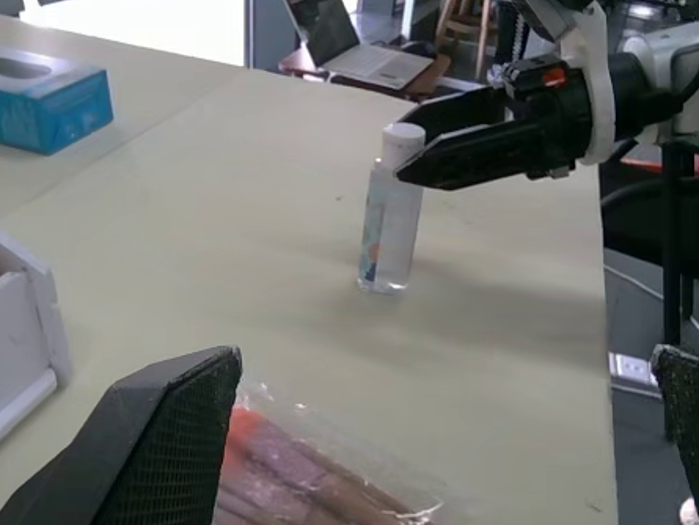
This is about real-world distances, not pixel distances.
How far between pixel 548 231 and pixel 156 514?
431 mm

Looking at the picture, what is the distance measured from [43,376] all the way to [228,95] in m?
0.42

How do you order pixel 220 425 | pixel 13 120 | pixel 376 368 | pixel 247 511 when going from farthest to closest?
pixel 13 120
pixel 376 368
pixel 247 511
pixel 220 425

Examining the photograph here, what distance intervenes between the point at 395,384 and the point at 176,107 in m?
0.40

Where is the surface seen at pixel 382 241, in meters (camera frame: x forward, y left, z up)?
(0.363, -0.019, 0.012)

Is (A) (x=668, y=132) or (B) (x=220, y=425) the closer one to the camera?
(B) (x=220, y=425)

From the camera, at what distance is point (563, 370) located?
332 millimetres

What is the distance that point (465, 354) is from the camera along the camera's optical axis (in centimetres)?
33.7

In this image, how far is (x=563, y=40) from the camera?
0.33 metres

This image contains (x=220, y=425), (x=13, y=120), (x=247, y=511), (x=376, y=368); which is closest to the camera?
(x=220, y=425)

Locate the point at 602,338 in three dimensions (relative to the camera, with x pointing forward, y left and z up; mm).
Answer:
(356, -149, -45)

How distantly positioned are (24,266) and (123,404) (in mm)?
216

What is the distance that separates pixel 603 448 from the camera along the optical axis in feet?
0.94

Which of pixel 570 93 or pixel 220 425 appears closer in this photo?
pixel 220 425

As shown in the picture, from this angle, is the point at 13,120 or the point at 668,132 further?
the point at 13,120

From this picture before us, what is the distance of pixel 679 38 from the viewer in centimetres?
33.9

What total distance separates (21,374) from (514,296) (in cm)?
27.2

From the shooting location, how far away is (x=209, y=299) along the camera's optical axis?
361 millimetres

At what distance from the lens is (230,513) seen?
0.798ft

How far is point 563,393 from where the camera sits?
316 mm

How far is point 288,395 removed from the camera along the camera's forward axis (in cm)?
30.0

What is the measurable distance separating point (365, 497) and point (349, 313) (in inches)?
5.02

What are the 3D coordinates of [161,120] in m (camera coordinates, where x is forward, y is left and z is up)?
(0.569, 0.167, 0.126)
